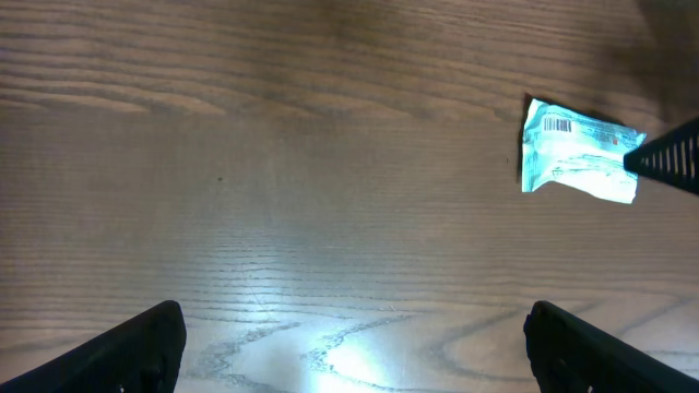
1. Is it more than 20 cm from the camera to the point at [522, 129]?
yep
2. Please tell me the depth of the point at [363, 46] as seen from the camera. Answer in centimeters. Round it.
roughly 31 cm
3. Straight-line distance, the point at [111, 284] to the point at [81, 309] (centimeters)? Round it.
roughly 3 cm
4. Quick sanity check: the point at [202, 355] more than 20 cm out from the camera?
yep
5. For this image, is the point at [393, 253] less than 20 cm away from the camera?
nope
